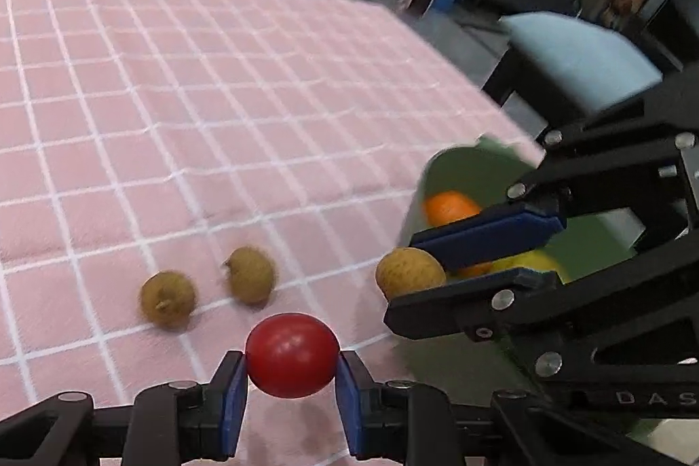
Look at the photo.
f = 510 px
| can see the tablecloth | True. |
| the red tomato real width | 2.9 centimetres. |
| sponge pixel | No sponge visible. |
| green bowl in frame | True. |
